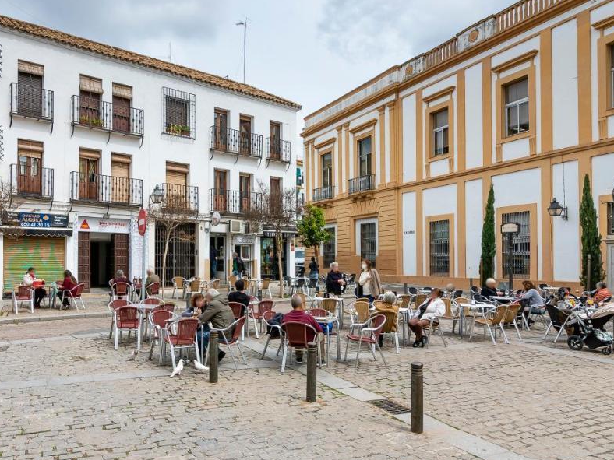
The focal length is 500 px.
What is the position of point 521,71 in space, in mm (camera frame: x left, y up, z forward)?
(-8184, 6158, 20785)

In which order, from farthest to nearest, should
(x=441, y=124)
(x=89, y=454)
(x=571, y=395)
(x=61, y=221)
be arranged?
(x=441, y=124) > (x=61, y=221) > (x=571, y=395) > (x=89, y=454)

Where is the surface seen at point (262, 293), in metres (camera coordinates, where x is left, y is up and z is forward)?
(1.75, -2.44, 19.11)

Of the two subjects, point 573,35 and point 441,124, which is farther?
point 441,124

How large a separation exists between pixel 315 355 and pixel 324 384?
3.07 feet

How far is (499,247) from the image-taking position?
2125cm

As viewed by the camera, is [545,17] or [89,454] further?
[545,17]

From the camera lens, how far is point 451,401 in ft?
20.7

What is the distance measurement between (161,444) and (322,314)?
4535 mm

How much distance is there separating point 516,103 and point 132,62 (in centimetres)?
1600

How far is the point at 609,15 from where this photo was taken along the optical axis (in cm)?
1777

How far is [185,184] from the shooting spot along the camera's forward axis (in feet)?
74.1

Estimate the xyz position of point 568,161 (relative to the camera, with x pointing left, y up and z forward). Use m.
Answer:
(-9.02, 2.42, 19.03)

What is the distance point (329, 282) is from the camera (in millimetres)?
14598

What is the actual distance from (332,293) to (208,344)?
23.8 feet

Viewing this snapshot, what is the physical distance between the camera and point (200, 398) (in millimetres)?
5911

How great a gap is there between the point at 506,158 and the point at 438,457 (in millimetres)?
18788

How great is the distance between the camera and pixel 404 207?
26152mm

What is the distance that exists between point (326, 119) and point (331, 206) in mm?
5555

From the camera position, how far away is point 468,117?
22.9 m

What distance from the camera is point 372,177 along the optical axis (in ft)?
92.3

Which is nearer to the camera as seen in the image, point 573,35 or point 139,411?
point 139,411

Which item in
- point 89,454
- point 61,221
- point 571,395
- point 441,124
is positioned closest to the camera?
point 89,454
